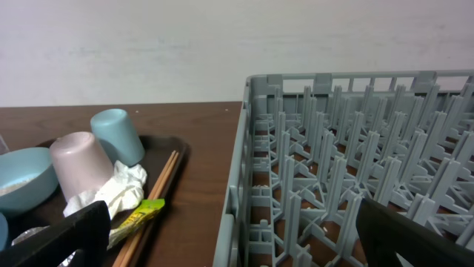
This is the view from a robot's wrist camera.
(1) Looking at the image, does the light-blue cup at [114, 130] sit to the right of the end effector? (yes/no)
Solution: no
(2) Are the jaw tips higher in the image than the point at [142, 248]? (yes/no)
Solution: Yes.
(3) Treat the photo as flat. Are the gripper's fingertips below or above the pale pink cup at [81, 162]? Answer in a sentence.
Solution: The gripper's fingertips appear below the pale pink cup at [81, 162] in the photo.
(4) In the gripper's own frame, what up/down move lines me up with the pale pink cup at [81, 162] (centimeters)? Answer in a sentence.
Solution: The up/down offset of the pale pink cup at [81, 162] from the tool axis, in the gripper's own frame, is 9.1 centimeters down.
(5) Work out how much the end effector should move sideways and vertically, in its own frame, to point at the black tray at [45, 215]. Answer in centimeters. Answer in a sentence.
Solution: The alignment correction needed for the black tray at [45, 215] in the tool frame is 25.6 centimeters to the left and 16.4 centimeters down.
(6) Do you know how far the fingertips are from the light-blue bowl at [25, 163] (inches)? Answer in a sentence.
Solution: The distance from the fingertips to the light-blue bowl at [25, 163] is 17.3 inches.
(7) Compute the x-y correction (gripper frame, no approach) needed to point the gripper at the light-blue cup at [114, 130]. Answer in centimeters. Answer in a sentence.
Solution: The in-plane displacement from the gripper axis to the light-blue cup at [114, 130] amounts to 18.8 centimeters to the left and 8.0 centimeters down.
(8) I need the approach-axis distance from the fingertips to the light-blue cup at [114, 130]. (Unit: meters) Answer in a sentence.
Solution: The remaining forward travel before the fingers are even with the light-blue cup at [114, 130] is 0.264 meters.
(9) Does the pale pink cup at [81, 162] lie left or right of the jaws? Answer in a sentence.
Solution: To line up with the pale pink cup at [81, 162], the gripper must shift left.
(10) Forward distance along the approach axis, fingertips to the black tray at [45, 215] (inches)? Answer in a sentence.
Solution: The along-axis distance from the fingertips to the black tray at [45, 215] works out to 6.8 inches.
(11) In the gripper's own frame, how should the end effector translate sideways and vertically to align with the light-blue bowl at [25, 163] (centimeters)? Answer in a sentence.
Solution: Aligning the claw with the light-blue bowl at [25, 163] in the gripper's frame takes 33.5 centimeters to the left and 13.1 centimeters down.
